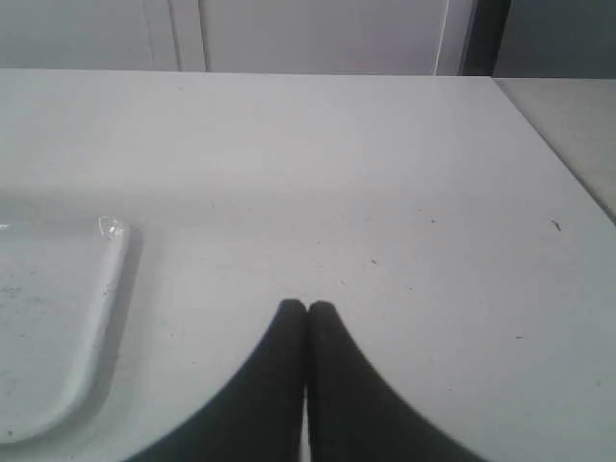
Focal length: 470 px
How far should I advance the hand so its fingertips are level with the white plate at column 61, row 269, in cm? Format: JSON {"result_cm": 22}
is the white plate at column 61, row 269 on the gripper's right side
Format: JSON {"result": false}
